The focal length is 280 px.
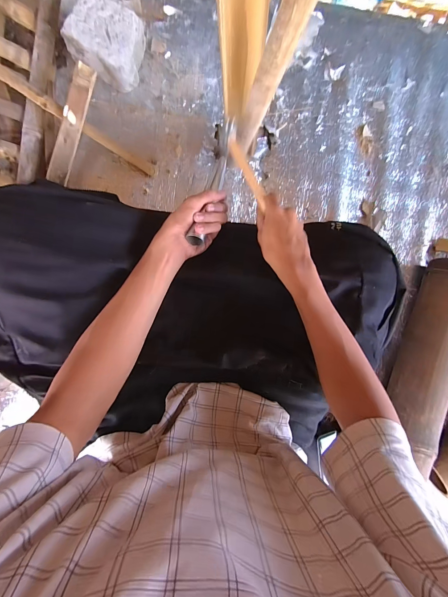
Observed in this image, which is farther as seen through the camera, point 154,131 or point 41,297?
point 154,131

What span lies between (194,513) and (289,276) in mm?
306

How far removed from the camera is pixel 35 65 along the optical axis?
50.6cm

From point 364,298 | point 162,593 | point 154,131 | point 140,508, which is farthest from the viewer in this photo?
point 154,131

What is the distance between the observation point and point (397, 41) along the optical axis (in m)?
0.612

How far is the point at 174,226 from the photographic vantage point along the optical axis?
438 millimetres

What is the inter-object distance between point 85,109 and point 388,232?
2.263 ft

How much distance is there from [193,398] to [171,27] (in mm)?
764

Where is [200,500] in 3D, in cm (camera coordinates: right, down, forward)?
(-2.1, 18.3, 25.8)

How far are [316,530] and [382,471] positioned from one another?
9.4 centimetres

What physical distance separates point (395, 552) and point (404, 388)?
39.3cm

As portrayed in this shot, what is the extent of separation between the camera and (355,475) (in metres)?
0.318

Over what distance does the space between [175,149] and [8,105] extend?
0.312m

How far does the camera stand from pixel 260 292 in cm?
48.0

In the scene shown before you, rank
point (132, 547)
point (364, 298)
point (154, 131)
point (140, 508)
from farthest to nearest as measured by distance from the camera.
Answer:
point (154, 131), point (364, 298), point (140, 508), point (132, 547)

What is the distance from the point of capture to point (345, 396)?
15.24 inches

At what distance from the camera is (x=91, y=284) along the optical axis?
1.305 ft

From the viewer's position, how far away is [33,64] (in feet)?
1.653

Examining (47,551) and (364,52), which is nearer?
(47,551)

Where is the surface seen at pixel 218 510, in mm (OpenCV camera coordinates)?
(-5, 189, 255)

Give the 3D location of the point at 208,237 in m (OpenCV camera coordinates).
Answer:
(-0.027, -0.107, 0.477)

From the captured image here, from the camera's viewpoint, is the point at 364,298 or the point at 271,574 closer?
the point at 271,574

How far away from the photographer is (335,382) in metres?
0.397
